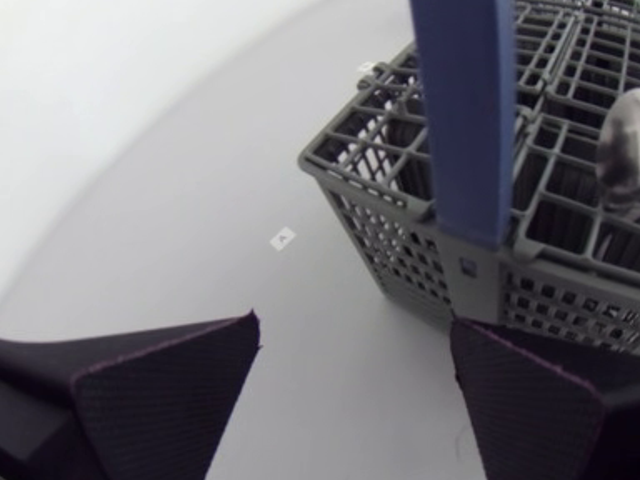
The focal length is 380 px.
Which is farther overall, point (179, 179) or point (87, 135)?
point (87, 135)

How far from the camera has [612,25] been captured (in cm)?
12.7

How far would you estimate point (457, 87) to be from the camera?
0.08m

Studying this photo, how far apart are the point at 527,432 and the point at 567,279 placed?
0.05 meters

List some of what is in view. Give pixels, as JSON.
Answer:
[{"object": "spoon", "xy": [632, 139]}]

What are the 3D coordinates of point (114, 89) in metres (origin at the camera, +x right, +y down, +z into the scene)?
(-0.313, -0.216, 0.470)

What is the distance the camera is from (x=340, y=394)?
0.20 metres

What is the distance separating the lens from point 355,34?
45.8 cm

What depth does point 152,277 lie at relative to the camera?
32.6cm

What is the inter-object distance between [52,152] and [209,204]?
1.057 ft

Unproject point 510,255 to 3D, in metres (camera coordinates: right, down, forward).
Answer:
(0.057, 0.005, 0.103)

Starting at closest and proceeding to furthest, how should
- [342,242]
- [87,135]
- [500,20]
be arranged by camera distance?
[500,20] → [342,242] → [87,135]

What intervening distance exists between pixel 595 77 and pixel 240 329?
171mm

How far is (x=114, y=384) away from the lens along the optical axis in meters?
0.05

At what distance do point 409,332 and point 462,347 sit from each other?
0.12 meters

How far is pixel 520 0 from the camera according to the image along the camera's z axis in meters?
0.16

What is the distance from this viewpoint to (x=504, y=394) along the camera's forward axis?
6.8 centimetres

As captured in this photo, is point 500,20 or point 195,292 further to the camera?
point 195,292
